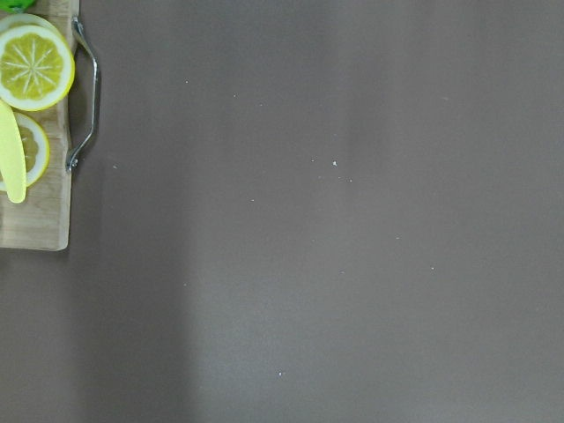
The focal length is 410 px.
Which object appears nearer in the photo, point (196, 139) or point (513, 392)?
point (196, 139)

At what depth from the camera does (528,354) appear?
1.202 feet

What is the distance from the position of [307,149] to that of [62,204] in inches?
7.73

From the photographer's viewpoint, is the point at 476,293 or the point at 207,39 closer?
the point at 207,39

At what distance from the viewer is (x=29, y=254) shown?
325 mm

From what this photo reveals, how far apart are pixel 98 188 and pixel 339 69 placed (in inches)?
8.61

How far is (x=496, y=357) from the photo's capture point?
0.36m

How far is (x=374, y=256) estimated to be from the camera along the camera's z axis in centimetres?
34.9

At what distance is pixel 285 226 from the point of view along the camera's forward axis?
0.34m

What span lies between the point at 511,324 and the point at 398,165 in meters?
0.18

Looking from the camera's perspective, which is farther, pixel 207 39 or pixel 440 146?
pixel 440 146

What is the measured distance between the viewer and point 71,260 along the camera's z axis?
328 millimetres

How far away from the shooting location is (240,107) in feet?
1.09

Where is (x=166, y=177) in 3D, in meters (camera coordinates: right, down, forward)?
(-0.095, -0.026, 0.331)

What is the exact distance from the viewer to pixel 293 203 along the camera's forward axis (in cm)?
34.0

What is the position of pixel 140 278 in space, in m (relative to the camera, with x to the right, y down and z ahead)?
(-0.117, 0.056, 0.334)

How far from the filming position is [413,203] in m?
0.35

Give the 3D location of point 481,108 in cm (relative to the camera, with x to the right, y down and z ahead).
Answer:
(17.0, -8.7, 34.8)

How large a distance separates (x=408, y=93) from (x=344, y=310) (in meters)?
0.19

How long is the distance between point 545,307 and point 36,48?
1.521 ft

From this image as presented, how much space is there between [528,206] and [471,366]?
5.91 inches

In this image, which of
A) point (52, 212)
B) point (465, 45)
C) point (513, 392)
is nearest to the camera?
point (52, 212)

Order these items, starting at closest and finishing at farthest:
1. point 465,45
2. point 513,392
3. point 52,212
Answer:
1. point 52,212
2. point 465,45
3. point 513,392
